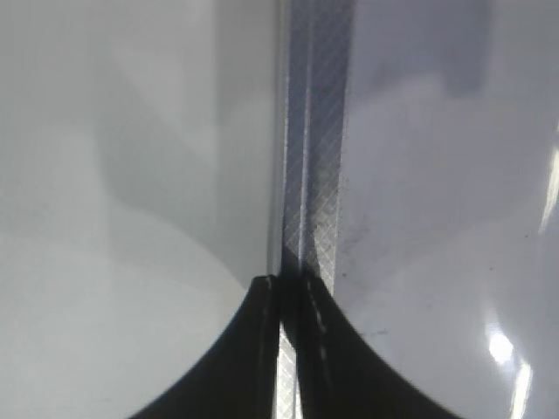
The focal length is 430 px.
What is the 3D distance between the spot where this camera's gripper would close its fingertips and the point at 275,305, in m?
0.020

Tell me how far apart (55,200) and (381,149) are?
87 mm

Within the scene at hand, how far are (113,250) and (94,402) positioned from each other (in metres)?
0.050

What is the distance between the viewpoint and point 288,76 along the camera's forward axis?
0.106 meters

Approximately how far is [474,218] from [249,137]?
0.072 m

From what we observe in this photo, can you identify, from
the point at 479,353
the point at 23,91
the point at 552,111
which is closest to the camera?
the point at 23,91

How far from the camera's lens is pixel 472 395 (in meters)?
0.149

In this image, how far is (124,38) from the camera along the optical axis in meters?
0.102

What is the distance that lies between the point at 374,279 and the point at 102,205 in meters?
0.080

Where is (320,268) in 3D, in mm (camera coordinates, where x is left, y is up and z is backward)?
(-12, -20, -119)

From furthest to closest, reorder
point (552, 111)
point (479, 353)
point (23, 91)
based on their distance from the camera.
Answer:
1. point (479, 353)
2. point (552, 111)
3. point (23, 91)

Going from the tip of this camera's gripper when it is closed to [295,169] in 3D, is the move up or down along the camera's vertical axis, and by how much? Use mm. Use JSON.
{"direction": "up", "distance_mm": 38}

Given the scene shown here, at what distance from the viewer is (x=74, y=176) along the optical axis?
0.110m

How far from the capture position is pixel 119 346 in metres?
0.125

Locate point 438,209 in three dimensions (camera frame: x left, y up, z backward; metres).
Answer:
(-0.046, -0.004, -0.126)

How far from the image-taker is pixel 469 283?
0.444ft

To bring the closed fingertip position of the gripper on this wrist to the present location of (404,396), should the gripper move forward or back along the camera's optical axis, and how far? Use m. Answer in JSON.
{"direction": "back", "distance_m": 0.054}

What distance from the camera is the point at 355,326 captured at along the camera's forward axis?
13.3 centimetres

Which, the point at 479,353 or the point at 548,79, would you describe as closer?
the point at 548,79

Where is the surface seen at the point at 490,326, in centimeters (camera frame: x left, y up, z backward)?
(-6.9, -4.3, -14.1)

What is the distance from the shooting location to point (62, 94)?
0.104 m

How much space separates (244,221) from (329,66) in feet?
0.154

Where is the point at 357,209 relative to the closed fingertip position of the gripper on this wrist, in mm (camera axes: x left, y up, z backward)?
(-20, 28, -2)

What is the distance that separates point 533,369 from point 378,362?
0.105 m

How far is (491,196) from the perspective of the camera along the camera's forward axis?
128 mm

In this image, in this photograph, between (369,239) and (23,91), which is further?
(369,239)
